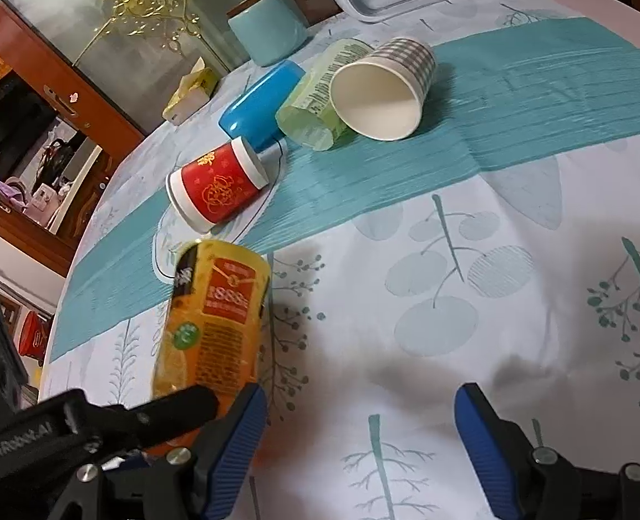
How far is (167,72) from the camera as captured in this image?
0.690m

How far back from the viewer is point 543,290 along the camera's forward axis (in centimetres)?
14.0

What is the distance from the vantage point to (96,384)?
32.3 cm

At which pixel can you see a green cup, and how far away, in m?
(315, 102), 0.250 m

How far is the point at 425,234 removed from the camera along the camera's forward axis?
194mm

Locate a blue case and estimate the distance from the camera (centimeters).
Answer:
(260, 102), 31.6 centimeters

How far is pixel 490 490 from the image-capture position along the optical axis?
6.9 centimetres

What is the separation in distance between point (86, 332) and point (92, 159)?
5.083 feet

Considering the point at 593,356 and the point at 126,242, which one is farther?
the point at 126,242

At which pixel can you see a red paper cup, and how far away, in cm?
[218,186], 27.5 cm

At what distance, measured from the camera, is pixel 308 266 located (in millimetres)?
229

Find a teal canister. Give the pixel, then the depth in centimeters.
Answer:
(267, 30), 47.7 centimeters

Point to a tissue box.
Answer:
(191, 94)

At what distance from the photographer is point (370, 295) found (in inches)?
7.57

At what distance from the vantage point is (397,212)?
214 millimetres

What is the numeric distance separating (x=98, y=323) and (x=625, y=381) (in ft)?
1.725

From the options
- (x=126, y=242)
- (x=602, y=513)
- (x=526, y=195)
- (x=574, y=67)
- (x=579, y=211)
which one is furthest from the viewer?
(x=126, y=242)

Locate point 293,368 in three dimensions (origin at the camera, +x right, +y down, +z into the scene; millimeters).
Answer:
(-16, 64, 193)

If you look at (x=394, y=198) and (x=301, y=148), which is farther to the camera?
(x=301, y=148)

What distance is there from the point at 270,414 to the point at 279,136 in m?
0.281

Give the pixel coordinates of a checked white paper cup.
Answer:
[387, 88]

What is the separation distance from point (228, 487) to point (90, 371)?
39.2cm

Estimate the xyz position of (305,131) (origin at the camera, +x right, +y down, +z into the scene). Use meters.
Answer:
(-0.014, -0.110, 0.276)
